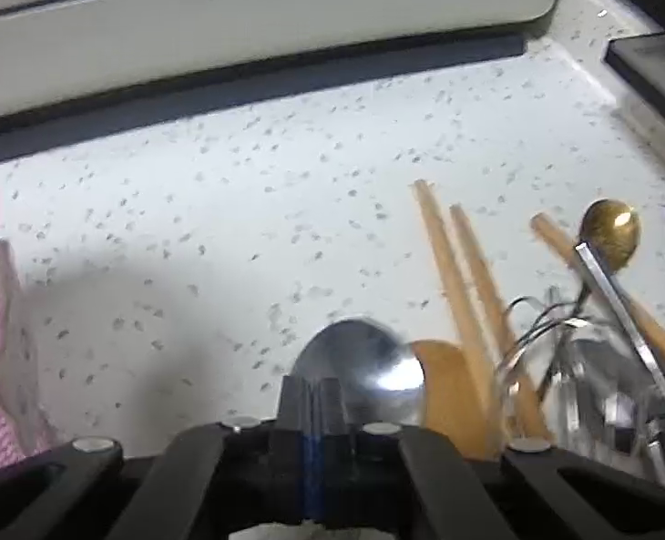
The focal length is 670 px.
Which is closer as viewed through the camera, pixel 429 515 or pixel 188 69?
pixel 429 515

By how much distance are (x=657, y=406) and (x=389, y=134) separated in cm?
15.4

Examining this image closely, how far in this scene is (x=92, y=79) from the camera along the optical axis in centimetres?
25.2

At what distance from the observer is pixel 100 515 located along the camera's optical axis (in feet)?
0.252

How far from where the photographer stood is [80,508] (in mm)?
72

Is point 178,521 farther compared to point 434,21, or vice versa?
point 434,21

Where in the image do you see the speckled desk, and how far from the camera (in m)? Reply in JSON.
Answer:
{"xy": [234, 211], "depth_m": 0.250}

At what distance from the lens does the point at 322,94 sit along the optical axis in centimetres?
29.5

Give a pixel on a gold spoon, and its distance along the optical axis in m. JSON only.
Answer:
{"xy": [609, 229], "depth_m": 0.241}

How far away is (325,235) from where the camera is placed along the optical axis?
245mm

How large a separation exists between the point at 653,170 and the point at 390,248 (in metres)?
0.135

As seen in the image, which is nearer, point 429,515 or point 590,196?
point 429,515

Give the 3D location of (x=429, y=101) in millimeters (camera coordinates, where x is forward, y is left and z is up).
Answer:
(299, -44, 75)

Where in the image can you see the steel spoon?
[371, 357]

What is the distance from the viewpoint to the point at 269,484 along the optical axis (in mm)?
94

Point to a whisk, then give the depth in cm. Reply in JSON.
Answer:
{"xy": [589, 375], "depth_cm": 20.3}

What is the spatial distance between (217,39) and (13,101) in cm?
8.7

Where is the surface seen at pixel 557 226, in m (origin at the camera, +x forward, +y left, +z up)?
(0.252, -0.086, 0.016)

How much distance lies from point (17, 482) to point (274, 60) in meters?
0.245

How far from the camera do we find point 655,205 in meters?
0.268

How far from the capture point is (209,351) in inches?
8.38
